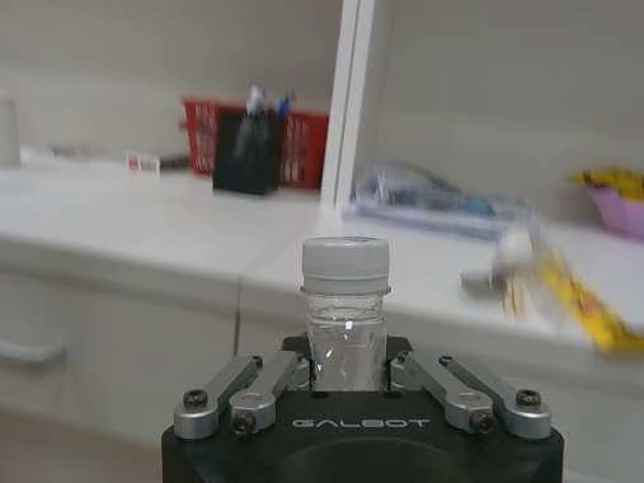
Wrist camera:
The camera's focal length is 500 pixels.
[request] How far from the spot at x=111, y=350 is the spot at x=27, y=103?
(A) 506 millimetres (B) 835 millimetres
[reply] (B)
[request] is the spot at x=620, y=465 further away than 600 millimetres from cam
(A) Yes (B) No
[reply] (B)
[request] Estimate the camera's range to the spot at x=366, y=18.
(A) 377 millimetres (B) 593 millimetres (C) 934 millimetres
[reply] (B)
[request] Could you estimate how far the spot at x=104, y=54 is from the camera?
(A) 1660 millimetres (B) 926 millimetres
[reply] (B)
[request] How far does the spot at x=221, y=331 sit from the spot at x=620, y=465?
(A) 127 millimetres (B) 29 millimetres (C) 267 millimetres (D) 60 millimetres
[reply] (C)
